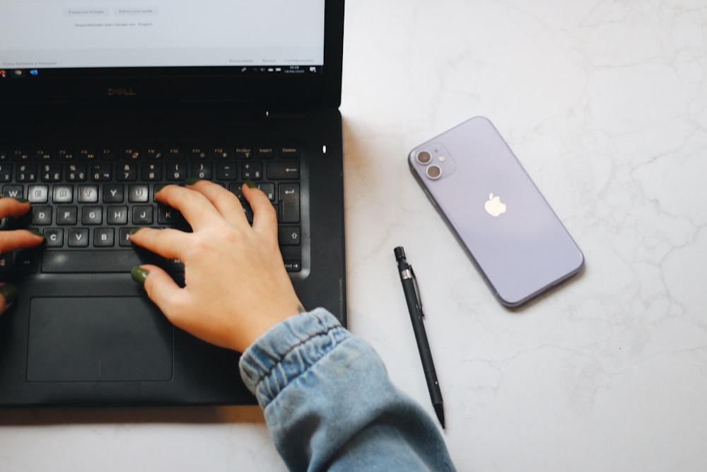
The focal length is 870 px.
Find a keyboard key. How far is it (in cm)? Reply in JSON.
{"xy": [94, 261], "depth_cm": 67.6}
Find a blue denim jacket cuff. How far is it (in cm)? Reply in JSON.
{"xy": [289, 352], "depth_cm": 58.0}
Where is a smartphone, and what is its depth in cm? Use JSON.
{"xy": [495, 211], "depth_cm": 71.0}
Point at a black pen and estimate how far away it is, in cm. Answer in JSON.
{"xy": [420, 330], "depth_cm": 67.9}
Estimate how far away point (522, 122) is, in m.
0.748
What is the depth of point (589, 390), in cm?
67.7
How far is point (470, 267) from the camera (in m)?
0.704
